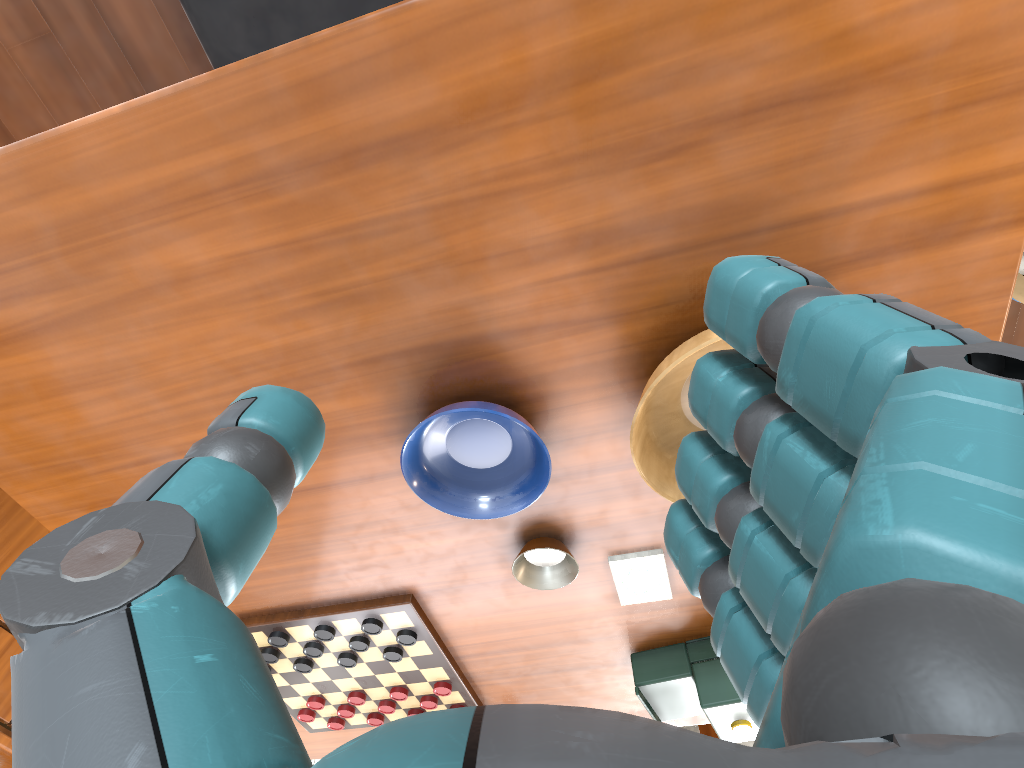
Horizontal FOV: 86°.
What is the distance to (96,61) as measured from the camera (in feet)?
4.10

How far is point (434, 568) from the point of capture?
659mm

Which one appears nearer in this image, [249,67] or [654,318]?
[249,67]

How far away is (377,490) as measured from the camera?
586 mm

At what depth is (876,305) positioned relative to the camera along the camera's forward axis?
10.9 centimetres

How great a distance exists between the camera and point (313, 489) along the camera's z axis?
58.9 cm

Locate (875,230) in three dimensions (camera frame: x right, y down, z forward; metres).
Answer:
(0.271, -0.115, 0.410)

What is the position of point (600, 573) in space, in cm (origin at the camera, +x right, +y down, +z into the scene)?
(10.5, 22.6, 65.4)

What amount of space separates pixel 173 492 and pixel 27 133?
5.814ft

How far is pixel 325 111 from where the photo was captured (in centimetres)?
37.6

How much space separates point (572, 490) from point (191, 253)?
16.13 inches

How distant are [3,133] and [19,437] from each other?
127.1 cm

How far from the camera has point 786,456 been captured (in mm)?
121

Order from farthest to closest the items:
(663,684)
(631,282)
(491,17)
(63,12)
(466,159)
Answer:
(63,12), (663,684), (631,282), (466,159), (491,17)

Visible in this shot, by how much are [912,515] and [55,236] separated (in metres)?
0.57

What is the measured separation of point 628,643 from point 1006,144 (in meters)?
0.65

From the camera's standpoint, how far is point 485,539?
62.6 cm

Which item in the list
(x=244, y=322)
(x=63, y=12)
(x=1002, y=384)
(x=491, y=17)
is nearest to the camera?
(x=1002, y=384)

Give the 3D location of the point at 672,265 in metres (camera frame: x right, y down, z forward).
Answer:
(0.126, -0.093, 0.431)

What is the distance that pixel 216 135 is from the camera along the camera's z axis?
38.7 cm

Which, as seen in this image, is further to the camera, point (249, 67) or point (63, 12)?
point (63, 12)

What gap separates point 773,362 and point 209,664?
0.412ft

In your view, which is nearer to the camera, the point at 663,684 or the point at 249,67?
the point at 249,67
